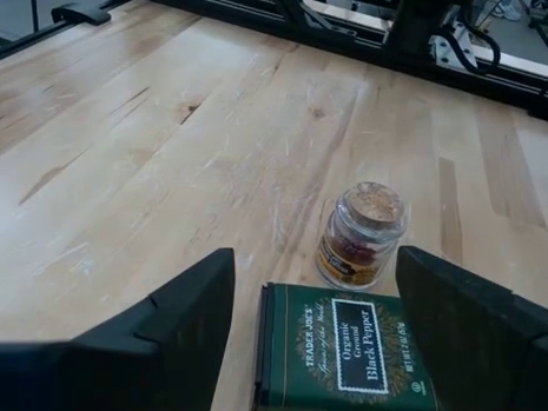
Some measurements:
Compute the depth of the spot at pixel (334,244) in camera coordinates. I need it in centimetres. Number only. 21.1
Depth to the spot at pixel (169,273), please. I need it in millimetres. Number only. 217
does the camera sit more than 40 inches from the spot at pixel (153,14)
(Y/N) N
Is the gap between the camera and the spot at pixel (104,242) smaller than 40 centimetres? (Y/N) Y
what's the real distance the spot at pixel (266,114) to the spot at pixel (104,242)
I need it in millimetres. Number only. 187
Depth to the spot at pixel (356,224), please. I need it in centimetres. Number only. 19.8
